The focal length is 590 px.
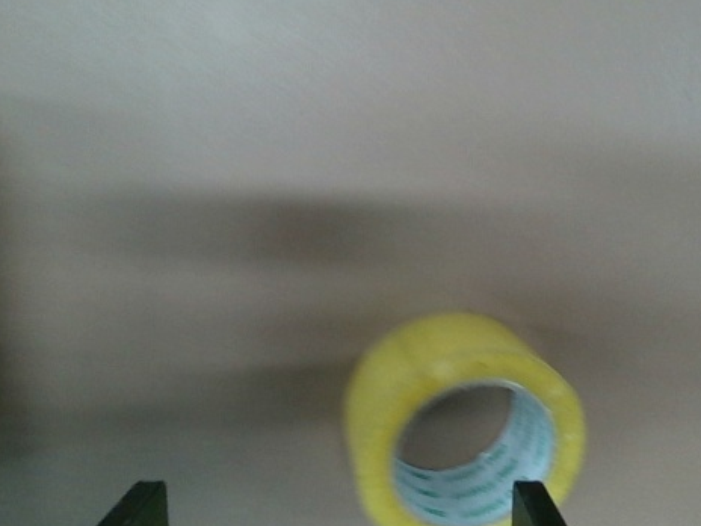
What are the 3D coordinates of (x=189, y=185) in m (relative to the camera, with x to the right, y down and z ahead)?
(-0.071, -0.034, 0.263)

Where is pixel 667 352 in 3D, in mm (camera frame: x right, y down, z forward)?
(179, 51, 320)

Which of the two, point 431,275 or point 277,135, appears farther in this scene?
point 431,275

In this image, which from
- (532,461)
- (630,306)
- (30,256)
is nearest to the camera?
(30,256)

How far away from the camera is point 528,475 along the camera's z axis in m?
0.291

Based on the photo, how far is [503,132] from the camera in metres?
0.276

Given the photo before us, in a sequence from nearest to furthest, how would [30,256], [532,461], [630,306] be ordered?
[30,256]
[532,461]
[630,306]

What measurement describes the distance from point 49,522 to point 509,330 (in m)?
0.248

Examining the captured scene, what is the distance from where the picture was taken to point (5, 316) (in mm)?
262

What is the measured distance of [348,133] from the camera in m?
0.267

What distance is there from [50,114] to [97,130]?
19 millimetres

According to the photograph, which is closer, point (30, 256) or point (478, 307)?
point (30, 256)

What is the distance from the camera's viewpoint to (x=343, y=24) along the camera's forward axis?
0.255 meters

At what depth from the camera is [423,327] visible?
28.2cm

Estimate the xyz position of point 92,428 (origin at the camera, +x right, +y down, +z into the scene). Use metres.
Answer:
(-0.122, 0.079, 0.281)

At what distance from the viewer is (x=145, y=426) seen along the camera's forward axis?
0.286m

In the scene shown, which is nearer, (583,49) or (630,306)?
(583,49)

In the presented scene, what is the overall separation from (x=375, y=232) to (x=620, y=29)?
0.150 m

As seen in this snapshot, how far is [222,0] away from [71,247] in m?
0.124

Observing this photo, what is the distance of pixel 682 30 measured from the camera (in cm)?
27.6

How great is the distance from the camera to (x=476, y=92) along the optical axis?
0.886ft

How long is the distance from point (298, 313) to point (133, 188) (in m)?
0.093

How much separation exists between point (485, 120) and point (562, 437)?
0.155 metres
